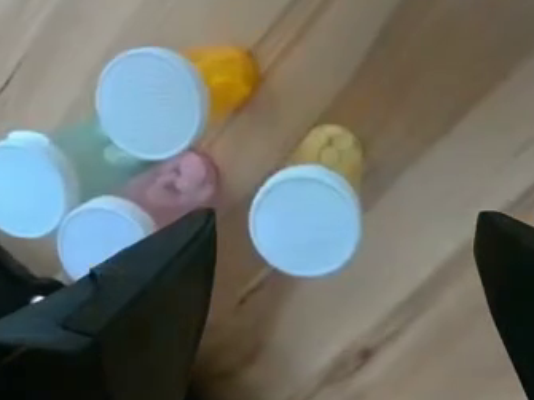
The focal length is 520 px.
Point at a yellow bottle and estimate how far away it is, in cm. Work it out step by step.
Position in the image: (306, 217)
Edges: (254, 200), (357, 200)
Size in the image = 357 − 254 = 103 px
True size ≈ 2.5 cm
Depth = focal length × true size ÷ size in the image = 520 × 2.5 ÷ 103 = 12.6 cm
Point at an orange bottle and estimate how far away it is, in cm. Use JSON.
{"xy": [155, 101], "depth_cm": 12.2}
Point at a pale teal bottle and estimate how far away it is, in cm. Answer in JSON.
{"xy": [24, 184], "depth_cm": 13.2}
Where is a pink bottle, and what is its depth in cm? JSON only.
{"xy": [107, 233], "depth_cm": 13.2}
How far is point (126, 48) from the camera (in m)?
0.186
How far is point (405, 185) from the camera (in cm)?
18.5
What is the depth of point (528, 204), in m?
0.180
